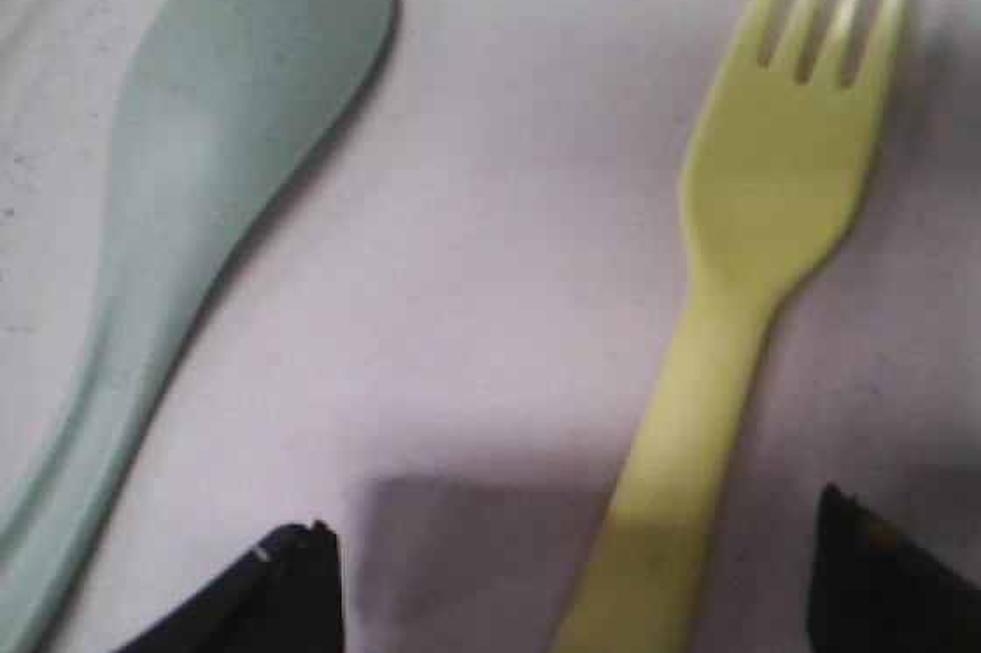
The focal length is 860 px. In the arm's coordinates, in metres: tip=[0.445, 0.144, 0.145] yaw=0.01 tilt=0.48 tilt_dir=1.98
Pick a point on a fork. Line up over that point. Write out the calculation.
Fork: at (783, 137)
Going straight down, the gripper lands at: (590, 569)
Error right in the picture ≈ 0.030 m
Error up in the picture ≈ 0.062 m
Picture right, in the arm's axes = (cos(yaw), sin(yaw)) = (cos(0.01), sin(0.01)) = (1.000, 0.010)
Picture up, in the arm's axes = (-sin(yaw), cos(yaw)) = (-0.010, 1.000)
Move = error right × picture right + error up × picture up = 0.030 × (1.000, 0.010) + 0.062 × (-0.010, 1.000) = (0.029, 0.062) m
New position = tip + move = (0.445, 0.144) + (0.029, 0.062) = (0.474, 0.206) m
Distance to move = √(0.029² + 0.062²) = 0.068 m
Already lined up (within 0.02 m)? 0.068 ≥ 0.02, so no
